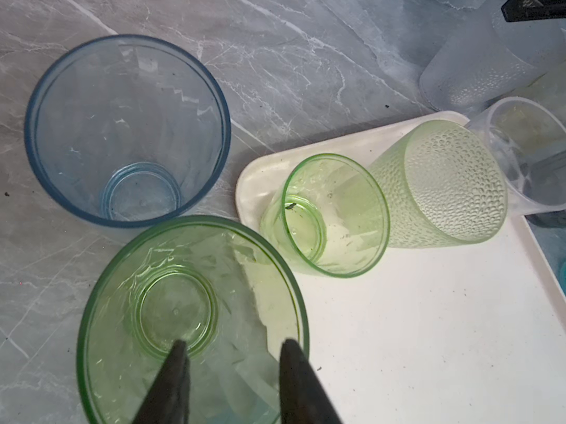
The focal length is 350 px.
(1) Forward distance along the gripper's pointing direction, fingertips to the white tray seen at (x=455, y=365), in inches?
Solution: 4.8
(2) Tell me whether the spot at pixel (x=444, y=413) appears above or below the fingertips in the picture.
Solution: below
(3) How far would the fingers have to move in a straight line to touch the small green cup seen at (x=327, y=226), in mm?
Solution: 210
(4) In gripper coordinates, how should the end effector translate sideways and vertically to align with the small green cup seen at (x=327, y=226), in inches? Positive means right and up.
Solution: (+3.1, -3.5)
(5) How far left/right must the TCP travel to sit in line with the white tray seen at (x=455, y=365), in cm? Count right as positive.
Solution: +18.2
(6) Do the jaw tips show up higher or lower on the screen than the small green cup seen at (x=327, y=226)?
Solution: lower
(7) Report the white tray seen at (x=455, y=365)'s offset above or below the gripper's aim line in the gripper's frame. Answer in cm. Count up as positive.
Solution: -18.1
